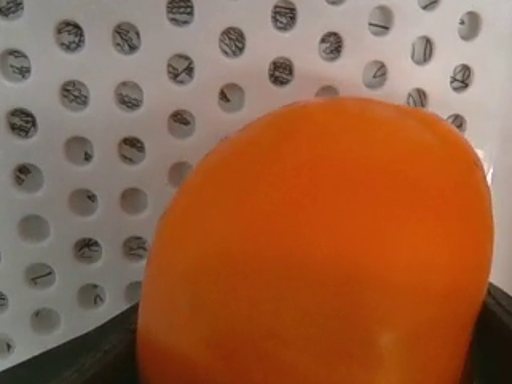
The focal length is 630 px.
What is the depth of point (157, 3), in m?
0.124
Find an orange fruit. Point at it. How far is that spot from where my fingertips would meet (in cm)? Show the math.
Where the fingertips would meet: at (328, 296), depth ≈ 14.9 cm
Orange fruit: at (318, 329), depth ≈ 9.8 cm
Ahead = object depth - fingertip depth = 9.8 - 14.9 = -5.1 cm
Right of the fingertips ≈ -0.1 cm
Down from the fingertips ≈ -0.1 cm
Distance = sqrt(ahead^2 + right^2 + down^2) = sqrt((-5.1)^2 + (-0.1)^2 + (-0.1)^2) = 5.1 cm
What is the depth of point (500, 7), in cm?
14.2
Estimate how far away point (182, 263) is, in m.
0.103
